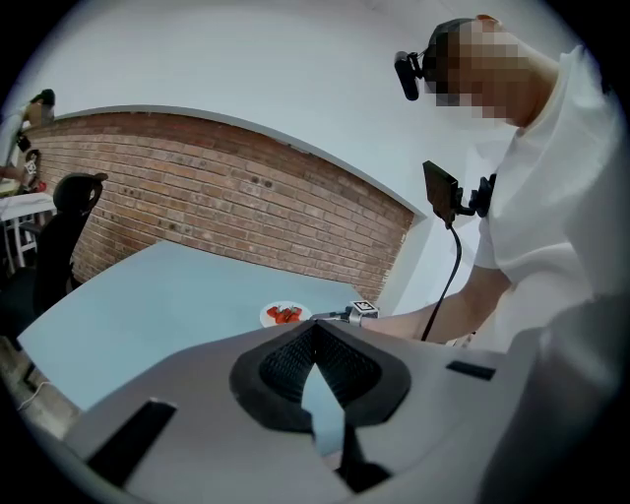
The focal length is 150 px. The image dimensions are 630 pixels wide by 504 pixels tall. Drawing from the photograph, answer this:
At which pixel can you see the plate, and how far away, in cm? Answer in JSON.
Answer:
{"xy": [270, 321], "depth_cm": 43.7}

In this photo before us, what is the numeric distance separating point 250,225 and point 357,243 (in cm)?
66.5

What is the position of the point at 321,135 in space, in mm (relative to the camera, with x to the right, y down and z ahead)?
(26, -513, 570)

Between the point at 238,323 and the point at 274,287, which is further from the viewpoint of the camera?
the point at 274,287

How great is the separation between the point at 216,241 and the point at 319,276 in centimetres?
64.1

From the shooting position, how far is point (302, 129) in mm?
541

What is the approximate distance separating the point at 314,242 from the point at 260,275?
35.6 cm

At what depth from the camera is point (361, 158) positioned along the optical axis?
0.65 metres

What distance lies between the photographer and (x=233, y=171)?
63.0 centimetres

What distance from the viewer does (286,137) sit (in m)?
0.56

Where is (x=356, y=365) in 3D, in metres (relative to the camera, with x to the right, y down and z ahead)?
(0.022, 0.061, 0.065)

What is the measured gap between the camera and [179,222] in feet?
2.01

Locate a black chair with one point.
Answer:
(69, 196)

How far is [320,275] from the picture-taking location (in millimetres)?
947

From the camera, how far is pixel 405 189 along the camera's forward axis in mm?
777

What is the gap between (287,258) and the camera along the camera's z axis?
85.1cm

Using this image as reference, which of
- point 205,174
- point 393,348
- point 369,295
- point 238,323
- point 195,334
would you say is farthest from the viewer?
point 369,295

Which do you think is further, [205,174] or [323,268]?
[323,268]

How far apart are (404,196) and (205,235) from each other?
45.17 inches
